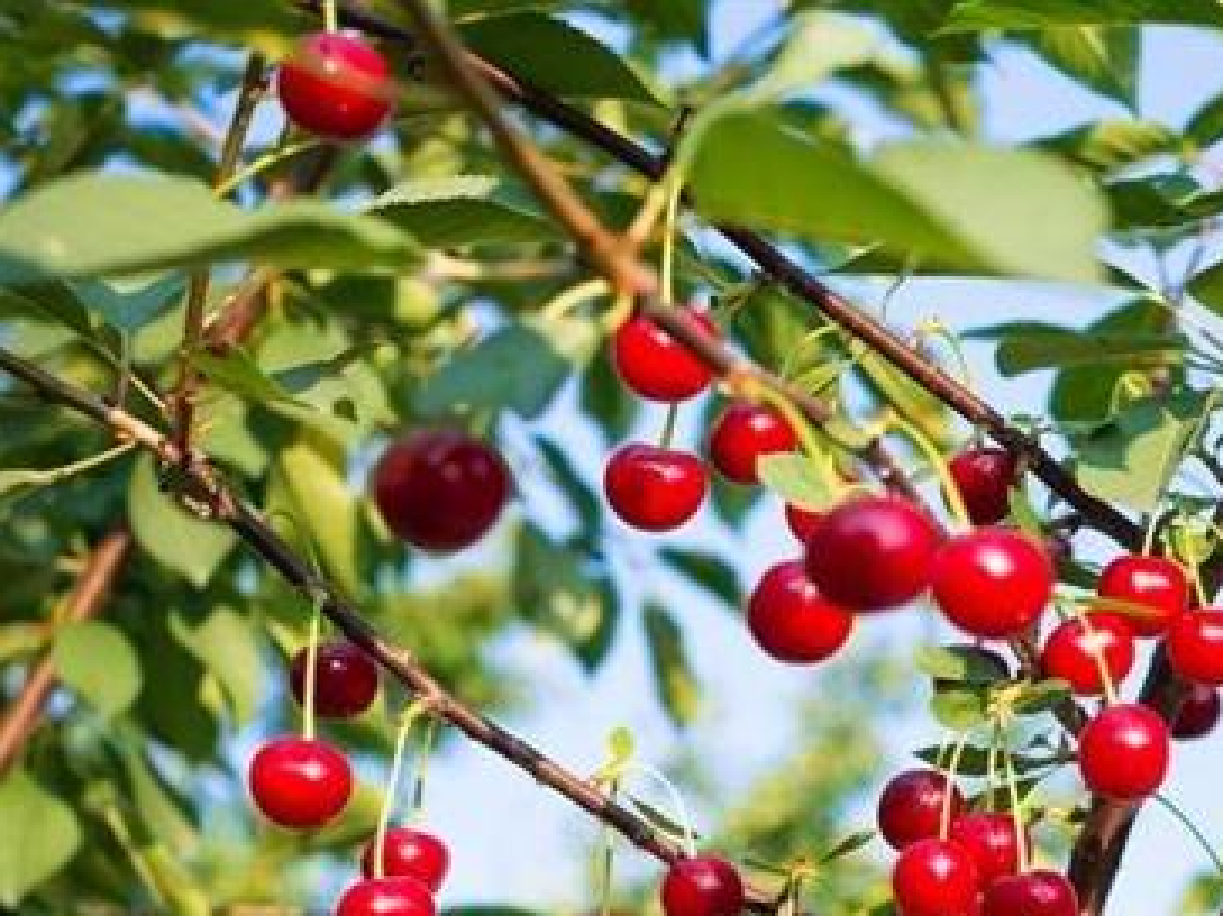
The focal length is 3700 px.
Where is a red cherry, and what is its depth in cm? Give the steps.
Location: (439, 489)
Edge pixels: (375, 486), (507, 489)
Size in pixels = sqrt((507 - 375)^2 + (489 - 486)^2) = 132 px
True size ≈ 2.0 cm
Depth = focal length * true size / size in pixels = 3700 * 2.0 / 132 = 56.1 cm
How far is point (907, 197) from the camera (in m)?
0.458
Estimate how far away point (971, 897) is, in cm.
67.9
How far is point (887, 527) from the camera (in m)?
0.537
